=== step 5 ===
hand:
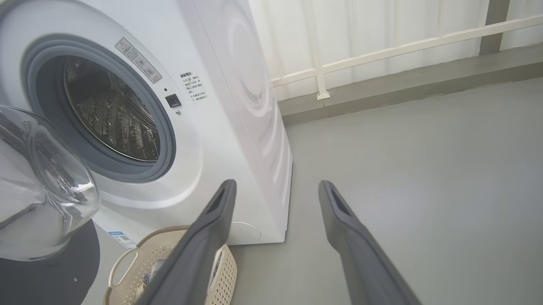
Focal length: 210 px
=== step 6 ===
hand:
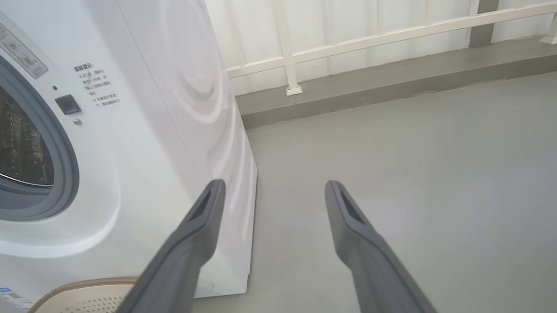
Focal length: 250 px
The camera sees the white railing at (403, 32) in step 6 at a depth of one hundred twelve centimetres.
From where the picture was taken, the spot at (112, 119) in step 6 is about twenty-eight centimetres away.
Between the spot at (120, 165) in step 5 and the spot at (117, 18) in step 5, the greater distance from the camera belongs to the spot at (120, 165) in step 5.
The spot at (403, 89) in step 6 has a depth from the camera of one hundred nine centimetres.
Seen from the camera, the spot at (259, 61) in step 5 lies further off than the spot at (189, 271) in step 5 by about fifty-eight centimetres.
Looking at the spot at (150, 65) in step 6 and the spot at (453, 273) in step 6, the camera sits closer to the spot at (150, 65) in step 6.
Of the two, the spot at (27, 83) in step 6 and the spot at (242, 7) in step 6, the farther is the spot at (242, 7) in step 6.
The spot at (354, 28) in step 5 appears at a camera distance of one hundred seven centimetres.
